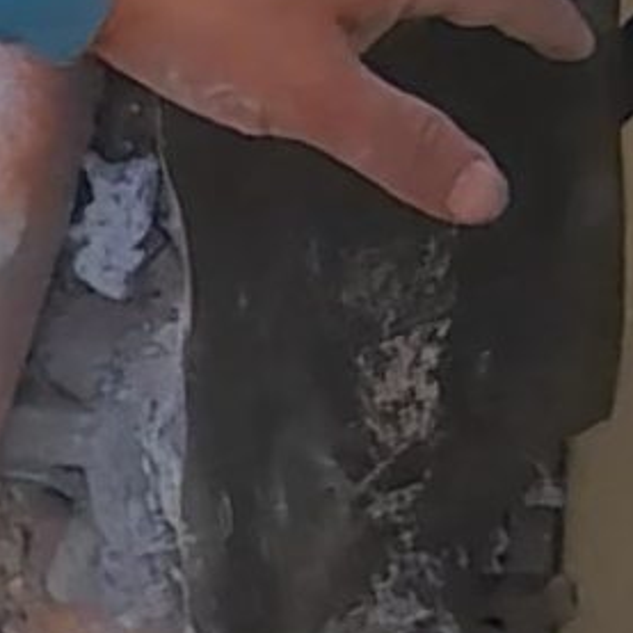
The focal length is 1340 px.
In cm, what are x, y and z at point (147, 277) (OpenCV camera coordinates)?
(-6.8, -1.6, 53.7)

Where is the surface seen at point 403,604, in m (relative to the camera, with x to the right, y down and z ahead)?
(0.037, 0.126, 0.603)

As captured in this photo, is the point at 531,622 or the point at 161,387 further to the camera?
the point at 531,622

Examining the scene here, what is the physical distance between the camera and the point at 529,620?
0.846 metres

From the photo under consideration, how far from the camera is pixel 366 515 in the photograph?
1.809ft

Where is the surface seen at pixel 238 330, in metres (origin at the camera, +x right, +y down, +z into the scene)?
(-0.026, 0.005, 0.446)

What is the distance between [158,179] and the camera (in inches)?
20.17

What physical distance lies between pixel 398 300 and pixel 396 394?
0.135 feet

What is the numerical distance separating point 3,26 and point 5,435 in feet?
0.938

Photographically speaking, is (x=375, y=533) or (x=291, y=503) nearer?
(x=291, y=503)

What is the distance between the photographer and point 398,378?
0.505 m

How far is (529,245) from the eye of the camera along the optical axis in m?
0.502

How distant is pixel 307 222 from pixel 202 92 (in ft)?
0.420

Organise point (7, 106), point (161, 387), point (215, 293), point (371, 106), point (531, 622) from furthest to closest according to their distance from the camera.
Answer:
point (531, 622) → point (161, 387) → point (7, 106) → point (215, 293) → point (371, 106)

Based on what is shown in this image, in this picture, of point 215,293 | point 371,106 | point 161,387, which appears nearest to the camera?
point 371,106

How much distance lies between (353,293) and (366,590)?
0.537 ft

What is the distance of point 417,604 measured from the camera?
60.4cm

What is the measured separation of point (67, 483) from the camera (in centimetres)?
58.9

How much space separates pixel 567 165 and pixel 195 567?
8.00 inches

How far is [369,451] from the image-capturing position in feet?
1.685

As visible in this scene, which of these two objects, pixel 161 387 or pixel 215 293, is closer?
pixel 215 293

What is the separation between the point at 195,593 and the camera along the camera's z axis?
1.688 ft

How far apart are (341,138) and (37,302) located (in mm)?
238
